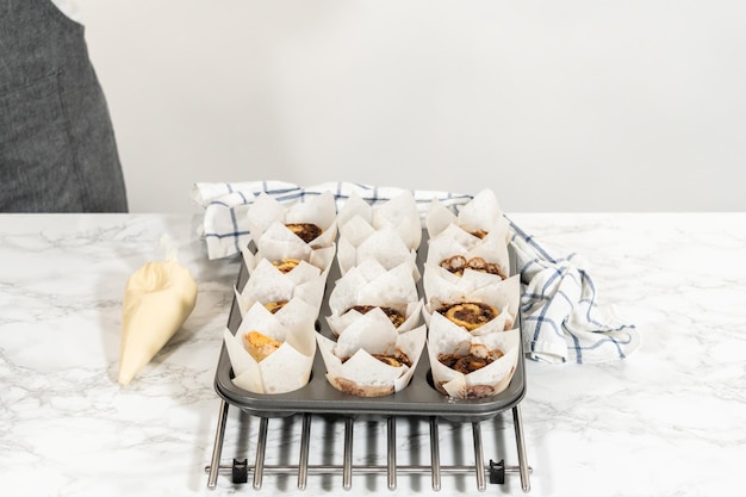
Operator: Before I pick it up, is the white parchment liner at pixel x=364, y=362 wider than 0.1 m? True or false?
Robot: false
Operator: Width of the piping bag at pixel x=153, y=311 greater than 0.03 m? True or false?
Robot: true
Operator: Could you tell me how far apart the muffin tin at pixel x=362, y=405 and the blue checkered towel at pixel x=542, y=274 really are (m)? No need to be exact. Digits only.
Robot: 0.3
